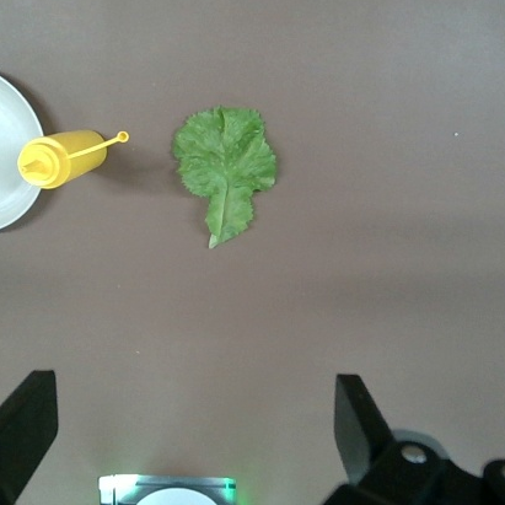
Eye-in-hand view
How far forward of the tool tip is the leaf, along the tool axis?
A. 45 millimetres B. 194 millimetres C. 402 millimetres D. 94 millimetres
Answer:
C. 402 millimetres
Which direction and how far sideways to align the fingertips with the yellow squeeze bottle?
A. right 145 millimetres B. left 145 millimetres
Answer:
B. left 145 millimetres
If the end effector travels 100 millimetres straight along where it's pointed, does it stop short of the yellow squeeze bottle?
A. No B. Yes
Answer:
B. Yes
In this wrist-cam shot, should you move up or down to point straight at the yellow squeeze bottle?
A. up B. down
Answer:
A. up
Camera frame question: should the TCP go up or down to point at the leaf?
A. down B. up
Answer:
B. up
